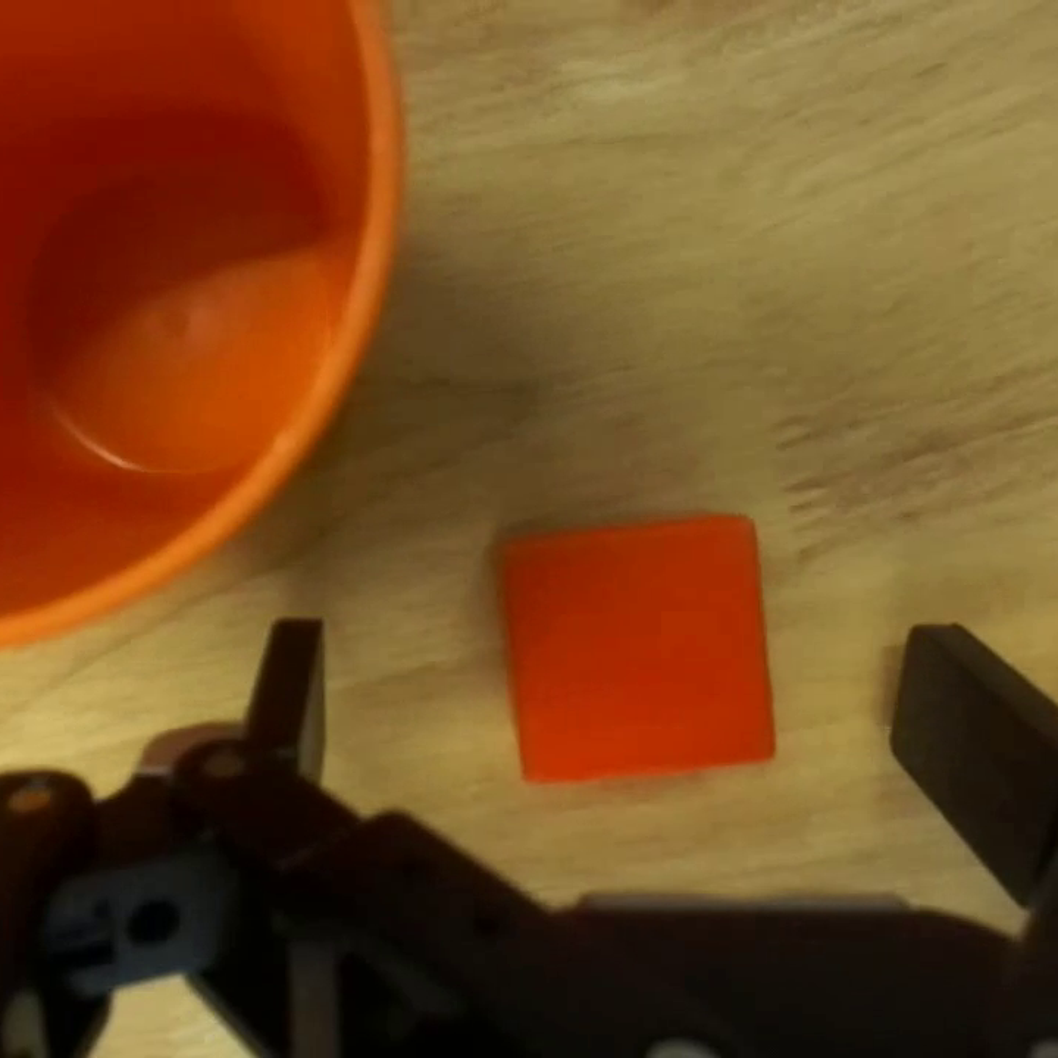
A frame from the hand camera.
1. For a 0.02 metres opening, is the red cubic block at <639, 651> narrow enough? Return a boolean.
False
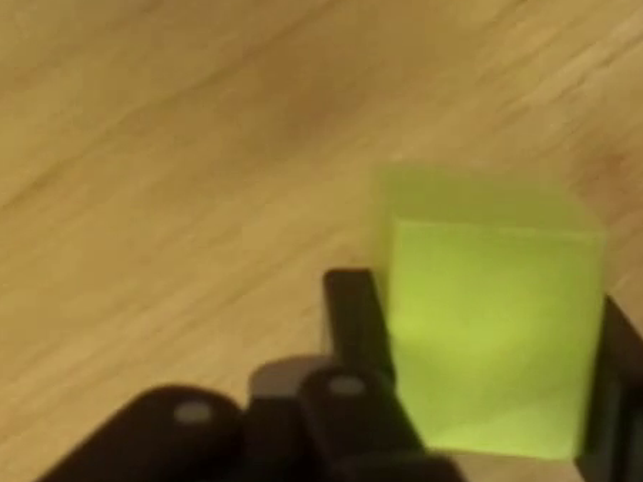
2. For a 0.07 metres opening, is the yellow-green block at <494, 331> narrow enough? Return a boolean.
True
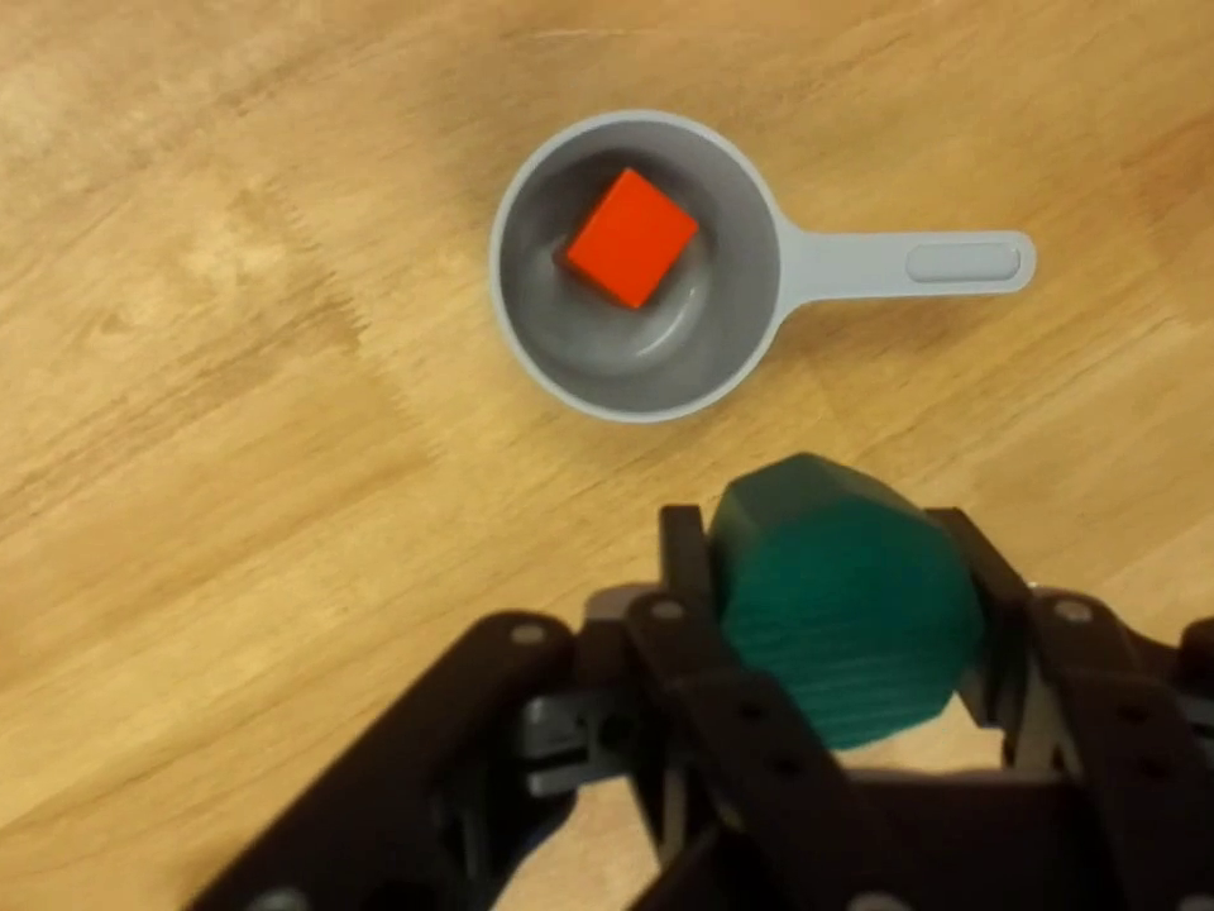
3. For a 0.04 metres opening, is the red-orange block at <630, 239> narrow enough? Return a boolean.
True
